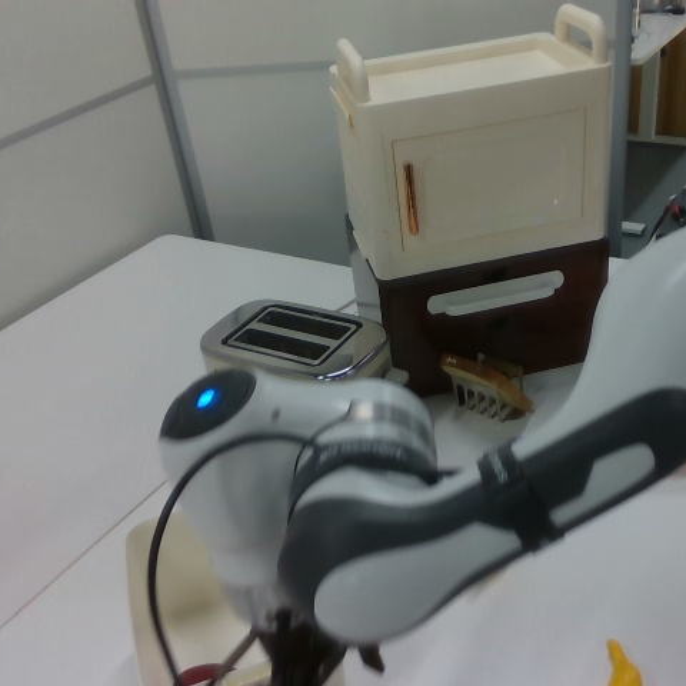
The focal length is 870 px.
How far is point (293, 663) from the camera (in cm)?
65.3
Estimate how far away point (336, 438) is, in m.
0.54
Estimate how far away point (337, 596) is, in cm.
47.8
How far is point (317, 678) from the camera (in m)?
0.68
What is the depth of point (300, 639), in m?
0.64
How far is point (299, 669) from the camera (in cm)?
67.1
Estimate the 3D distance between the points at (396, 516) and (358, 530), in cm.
2.3
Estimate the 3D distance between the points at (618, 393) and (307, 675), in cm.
36.5
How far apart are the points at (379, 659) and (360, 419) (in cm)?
30.9
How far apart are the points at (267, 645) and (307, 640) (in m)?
0.03
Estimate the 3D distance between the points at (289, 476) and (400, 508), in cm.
11.1
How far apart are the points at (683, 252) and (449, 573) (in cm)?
22.8
